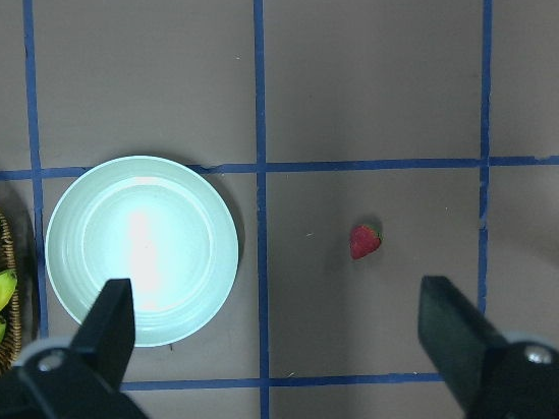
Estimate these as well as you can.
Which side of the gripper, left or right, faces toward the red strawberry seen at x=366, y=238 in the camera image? Right.
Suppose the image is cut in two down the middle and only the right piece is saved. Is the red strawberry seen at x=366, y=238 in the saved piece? Yes.
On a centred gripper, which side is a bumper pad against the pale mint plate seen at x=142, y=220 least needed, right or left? Right.
